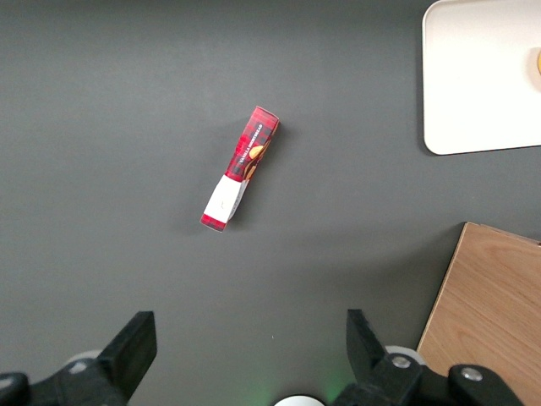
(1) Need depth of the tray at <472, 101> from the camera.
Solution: I'd estimate 60.1 cm.
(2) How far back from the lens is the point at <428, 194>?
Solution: About 63.4 cm from the camera.
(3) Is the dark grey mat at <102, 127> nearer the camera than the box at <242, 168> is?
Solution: no
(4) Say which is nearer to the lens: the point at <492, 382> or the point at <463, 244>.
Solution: Should be the point at <492, 382>.
